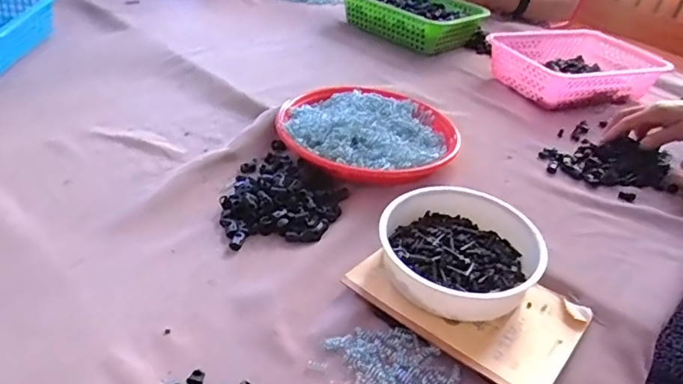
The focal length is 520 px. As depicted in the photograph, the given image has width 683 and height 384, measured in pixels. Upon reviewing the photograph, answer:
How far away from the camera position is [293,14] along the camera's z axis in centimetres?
125.0

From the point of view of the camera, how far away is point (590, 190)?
714mm

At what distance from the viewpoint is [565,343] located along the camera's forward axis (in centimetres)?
47.6

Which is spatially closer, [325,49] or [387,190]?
[387,190]

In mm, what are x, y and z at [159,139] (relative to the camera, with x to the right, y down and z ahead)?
(-256, -75, 728)

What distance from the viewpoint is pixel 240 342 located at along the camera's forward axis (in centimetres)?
45.8

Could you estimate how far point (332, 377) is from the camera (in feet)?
1.429

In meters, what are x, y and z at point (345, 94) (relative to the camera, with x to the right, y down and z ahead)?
(0.006, -0.148, 0.783)

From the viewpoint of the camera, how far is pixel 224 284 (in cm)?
51.8

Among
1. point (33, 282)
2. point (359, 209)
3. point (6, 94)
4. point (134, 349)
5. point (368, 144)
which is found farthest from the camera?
point (6, 94)

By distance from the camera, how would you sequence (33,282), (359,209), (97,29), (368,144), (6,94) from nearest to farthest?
(33,282), (359,209), (368,144), (6,94), (97,29)

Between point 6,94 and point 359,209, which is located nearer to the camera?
point 359,209

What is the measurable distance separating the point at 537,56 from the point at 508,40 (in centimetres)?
6.7

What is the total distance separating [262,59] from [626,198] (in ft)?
2.451

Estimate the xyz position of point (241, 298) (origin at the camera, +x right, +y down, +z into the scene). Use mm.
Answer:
(-98, 104, 505)

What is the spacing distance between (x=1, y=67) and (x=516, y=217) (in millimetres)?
806

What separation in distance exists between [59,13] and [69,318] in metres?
0.824

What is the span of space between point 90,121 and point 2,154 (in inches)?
4.92

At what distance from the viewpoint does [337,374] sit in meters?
0.437

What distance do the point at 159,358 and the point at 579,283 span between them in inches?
16.63

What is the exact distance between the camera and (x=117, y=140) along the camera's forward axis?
0.711m

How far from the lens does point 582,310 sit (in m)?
0.514

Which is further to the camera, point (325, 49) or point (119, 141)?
point (325, 49)
